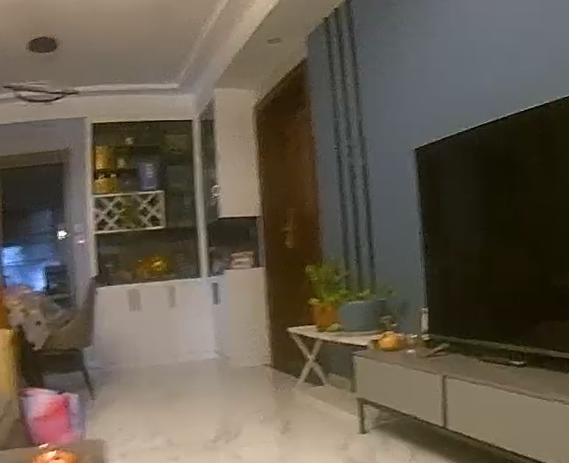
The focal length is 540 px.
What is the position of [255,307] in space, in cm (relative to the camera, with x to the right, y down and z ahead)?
(-25.5, 66.3, 474.1)

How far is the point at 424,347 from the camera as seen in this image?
7.566 ft

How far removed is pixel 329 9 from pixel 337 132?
0.835 meters

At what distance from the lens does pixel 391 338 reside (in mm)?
2315

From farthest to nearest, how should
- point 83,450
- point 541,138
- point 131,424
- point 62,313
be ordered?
point 62,313
point 131,424
point 541,138
point 83,450

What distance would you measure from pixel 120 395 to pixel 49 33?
2.694 m

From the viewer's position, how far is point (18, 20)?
10.664 ft

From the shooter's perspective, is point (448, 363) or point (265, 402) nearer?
point (448, 363)

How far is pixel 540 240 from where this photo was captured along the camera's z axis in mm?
1668

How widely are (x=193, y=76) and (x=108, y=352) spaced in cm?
264.9

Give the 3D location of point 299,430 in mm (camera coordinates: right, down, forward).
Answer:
(68, 939, 2459)

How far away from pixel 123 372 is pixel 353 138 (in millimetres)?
2866

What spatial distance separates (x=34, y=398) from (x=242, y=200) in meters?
2.973

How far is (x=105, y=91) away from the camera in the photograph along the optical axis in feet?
16.077

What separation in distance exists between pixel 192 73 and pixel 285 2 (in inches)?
68.49

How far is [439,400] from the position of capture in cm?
179.2

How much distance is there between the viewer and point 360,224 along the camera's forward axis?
3127 mm

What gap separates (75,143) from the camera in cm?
495.8

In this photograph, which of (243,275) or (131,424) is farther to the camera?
(243,275)

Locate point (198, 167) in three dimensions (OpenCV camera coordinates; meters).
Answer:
(-0.827, -0.632, 5.221)

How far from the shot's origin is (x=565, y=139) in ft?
5.039

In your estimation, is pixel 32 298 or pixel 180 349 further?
pixel 180 349

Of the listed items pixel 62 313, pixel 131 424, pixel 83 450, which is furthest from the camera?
pixel 62 313
